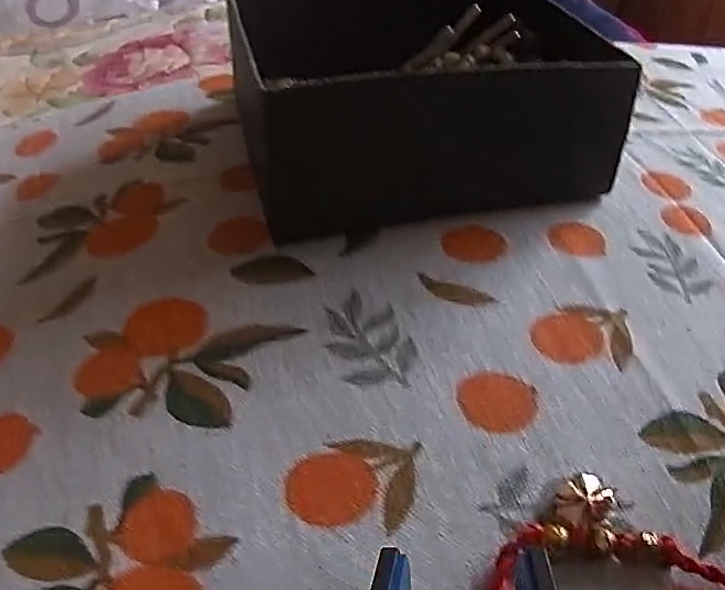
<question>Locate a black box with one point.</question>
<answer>x=433, y=114</answer>
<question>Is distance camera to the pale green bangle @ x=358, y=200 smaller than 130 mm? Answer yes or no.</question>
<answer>I don't see the pale green bangle anywhere in the frame.</answer>
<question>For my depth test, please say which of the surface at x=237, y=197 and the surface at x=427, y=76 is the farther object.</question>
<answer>Measured from the camera, the farther of the surface at x=237, y=197 and the surface at x=427, y=76 is the surface at x=237, y=197.</answer>
